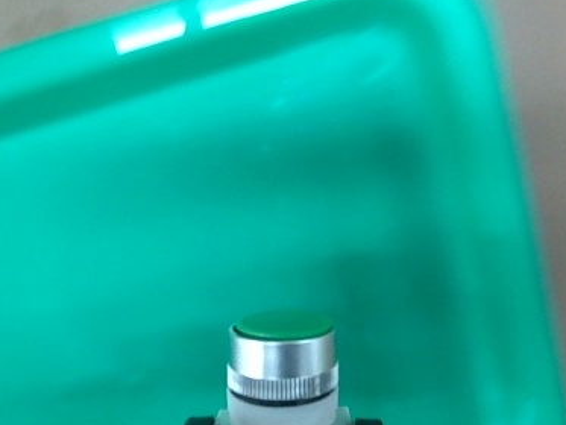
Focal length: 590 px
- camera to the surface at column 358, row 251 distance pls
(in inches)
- Roughly 9.4 in
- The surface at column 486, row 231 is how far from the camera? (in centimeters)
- Roughly 21.5 cm
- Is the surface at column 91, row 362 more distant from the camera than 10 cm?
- Yep
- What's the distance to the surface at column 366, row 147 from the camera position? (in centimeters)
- Roughly 22.8 cm
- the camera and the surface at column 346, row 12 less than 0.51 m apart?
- Yep
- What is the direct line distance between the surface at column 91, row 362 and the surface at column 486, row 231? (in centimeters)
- Roughly 17.1 cm
